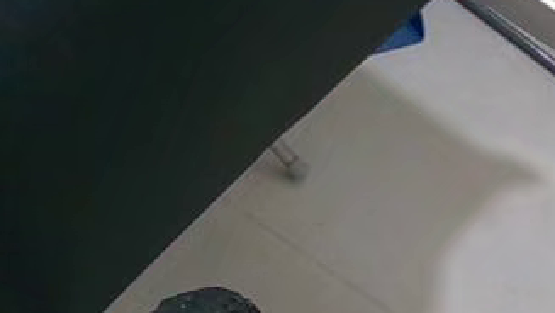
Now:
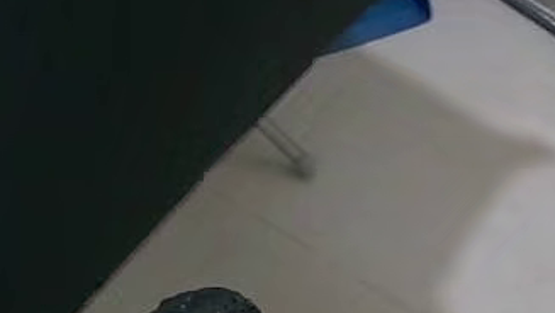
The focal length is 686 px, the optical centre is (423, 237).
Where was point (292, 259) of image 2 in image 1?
[280, 259]
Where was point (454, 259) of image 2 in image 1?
[434, 268]
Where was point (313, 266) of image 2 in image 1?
[299, 266]
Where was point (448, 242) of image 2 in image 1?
[430, 252]
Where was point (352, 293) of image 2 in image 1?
[336, 295]
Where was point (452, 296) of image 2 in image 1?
[431, 304]
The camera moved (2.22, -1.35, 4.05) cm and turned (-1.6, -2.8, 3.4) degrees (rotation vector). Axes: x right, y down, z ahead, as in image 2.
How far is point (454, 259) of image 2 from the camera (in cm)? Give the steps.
In image 1: (434, 268)
Lens distortion: small
Without the rotation = (434, 268) rotated by (1.6, 2.8, -3.4) degrees = (469, 247)
Shift in x = 469 − 454 = 15 px
Pixels from centre = 469 − 423 = 46 px
Depth = (focal length × move right − pixels from centre × move ahead) / shift = (686 × 2.22 − 46 × 4.05) / 15 = (1522.92 − 186.3) / 15 = 1336.62 / 15 = 89.1 cm
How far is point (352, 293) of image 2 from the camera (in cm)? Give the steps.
In image 1: (336, 295)
Lens distortion: small
Without the rotation = (336, 295) rotated by (1.6, 2.8, -3.4) degrees = (373, 280)
Shift in x = 373 − 352 = 21 px
Pixels from centre = 373 − 423 = -50 px
Depth = (focal length × move right − pixels from centre × move ahead) / shift = (686 × 2.22 − (-50) × 4.05) / 21 = (1522.92 − (-202.5)) / 21 = 1725.42 / 21 = 82.2 cm
